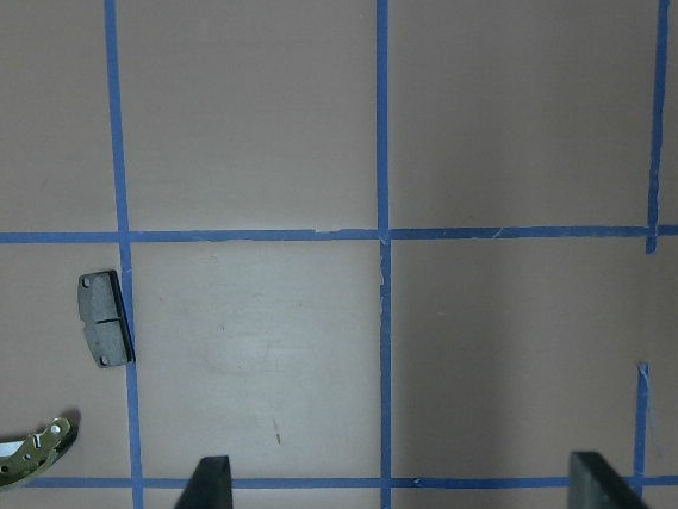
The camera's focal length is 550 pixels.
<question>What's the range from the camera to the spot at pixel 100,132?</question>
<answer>50.7 centimetres</answer>
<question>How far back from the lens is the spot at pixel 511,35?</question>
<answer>48.3 centimetres</answer>
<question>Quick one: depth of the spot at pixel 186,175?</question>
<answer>50.7 centimetres</answer>
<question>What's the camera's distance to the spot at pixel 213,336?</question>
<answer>52.0 centimetres</answer>
